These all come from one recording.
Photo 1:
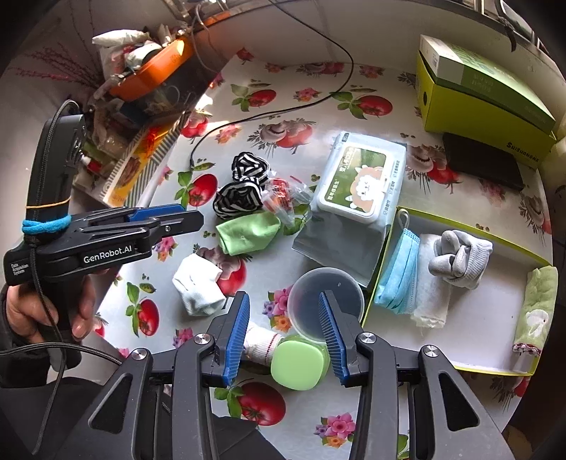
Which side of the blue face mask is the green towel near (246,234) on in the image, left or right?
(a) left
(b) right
a
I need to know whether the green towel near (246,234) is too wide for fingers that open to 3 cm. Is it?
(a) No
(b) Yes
b
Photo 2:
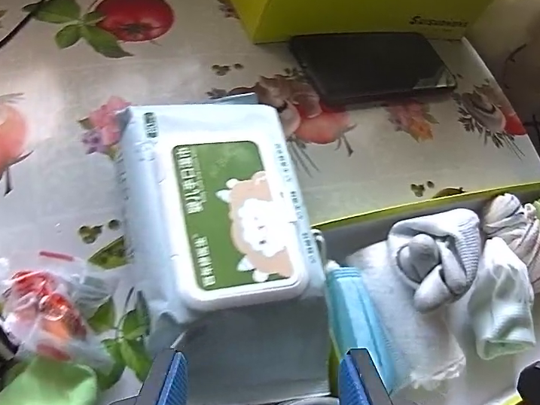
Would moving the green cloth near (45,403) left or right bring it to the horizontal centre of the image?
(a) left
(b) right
b
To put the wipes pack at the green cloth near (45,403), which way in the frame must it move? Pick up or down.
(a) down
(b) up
a
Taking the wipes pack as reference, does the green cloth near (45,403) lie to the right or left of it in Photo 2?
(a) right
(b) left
b
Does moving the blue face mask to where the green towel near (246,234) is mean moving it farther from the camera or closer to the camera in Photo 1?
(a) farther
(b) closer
a
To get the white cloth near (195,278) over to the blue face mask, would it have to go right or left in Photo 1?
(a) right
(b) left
a
